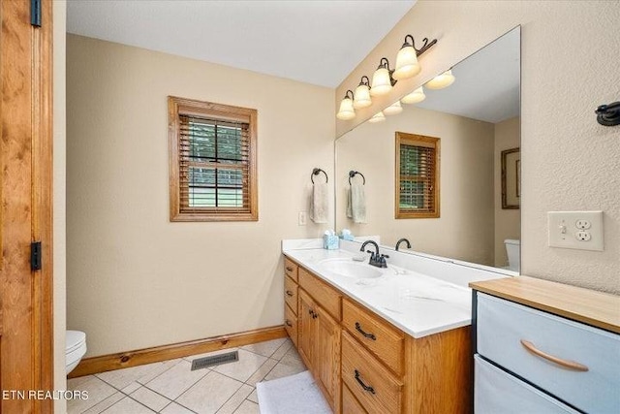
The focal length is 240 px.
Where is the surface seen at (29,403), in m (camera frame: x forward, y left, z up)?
(0.77, 0.90, -0.63)

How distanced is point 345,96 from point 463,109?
1.19m

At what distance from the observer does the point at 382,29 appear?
166 cm

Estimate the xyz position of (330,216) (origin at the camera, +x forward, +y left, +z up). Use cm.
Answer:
(242, -21, -10)

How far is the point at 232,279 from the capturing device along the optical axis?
6.79 ft

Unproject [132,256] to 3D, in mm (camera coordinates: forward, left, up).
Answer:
(1804, 1332, -370)

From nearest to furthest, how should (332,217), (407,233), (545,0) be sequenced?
1. (545,0)
2. (407,233)
3. (332,217)

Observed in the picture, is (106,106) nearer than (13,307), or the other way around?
(13,307)

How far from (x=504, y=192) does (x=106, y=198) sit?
2398 millimetres

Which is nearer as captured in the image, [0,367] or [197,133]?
[0,367]

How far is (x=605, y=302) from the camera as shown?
63 centimetres

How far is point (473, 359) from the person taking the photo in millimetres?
833

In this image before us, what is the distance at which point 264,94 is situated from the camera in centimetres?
218

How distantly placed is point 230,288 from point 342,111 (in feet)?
5.89

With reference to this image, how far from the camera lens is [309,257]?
1.91 metres

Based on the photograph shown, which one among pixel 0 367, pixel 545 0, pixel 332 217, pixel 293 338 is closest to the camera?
pixel 0 367

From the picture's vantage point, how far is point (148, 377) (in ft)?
5.53

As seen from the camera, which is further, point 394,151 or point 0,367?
point 394,151

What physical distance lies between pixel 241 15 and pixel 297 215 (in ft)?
5.06

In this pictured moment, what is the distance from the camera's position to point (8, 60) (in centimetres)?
75

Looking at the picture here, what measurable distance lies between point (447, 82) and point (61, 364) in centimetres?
211

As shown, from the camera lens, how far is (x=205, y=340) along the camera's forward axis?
1979mm

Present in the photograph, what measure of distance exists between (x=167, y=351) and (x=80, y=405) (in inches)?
20.1
